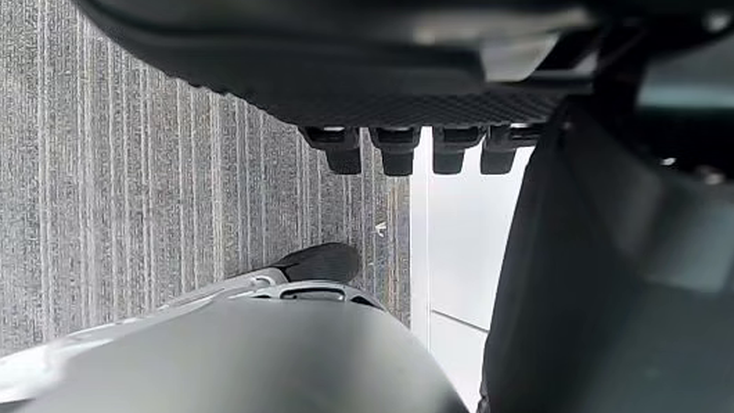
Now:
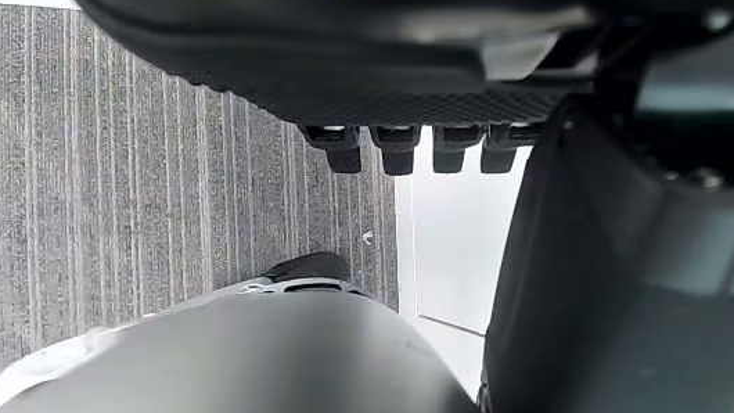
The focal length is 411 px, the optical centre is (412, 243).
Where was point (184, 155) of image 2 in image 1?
[197, 141]
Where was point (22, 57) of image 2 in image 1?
[36, 38]
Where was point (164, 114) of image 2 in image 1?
[177, 98]
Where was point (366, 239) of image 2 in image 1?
[379, 230]
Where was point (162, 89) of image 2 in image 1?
hidden
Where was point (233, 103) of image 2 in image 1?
hidden
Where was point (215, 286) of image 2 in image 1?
[226, 275]
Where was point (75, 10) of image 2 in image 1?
out of view
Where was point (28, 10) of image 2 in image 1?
out of view
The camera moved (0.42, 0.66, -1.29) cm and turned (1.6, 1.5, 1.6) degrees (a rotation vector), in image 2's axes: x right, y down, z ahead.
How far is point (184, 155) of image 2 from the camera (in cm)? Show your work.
In image 1: (197, 141)
Lens distortion: small
With the camera's turn undone = (197, 141) rotated by (-1.6, -1.5, -1.6) degrees = (182, 158)
Shift in y = 158 - 155 = 3 px, too small to triangulate
Estimated depth ≈ 56.7 cm
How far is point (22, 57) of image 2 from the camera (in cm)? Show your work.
In image 1: (36, 38)
Lens distortion: small
With the camera's turn undone = (36, 38) rotated by (-1.6, -1.5, -1.6) degrees = (15, 58)
Shift in x = 15 - 22 = -7 px, too small to triangulate
Estimated depth ≈ 51.3 cm
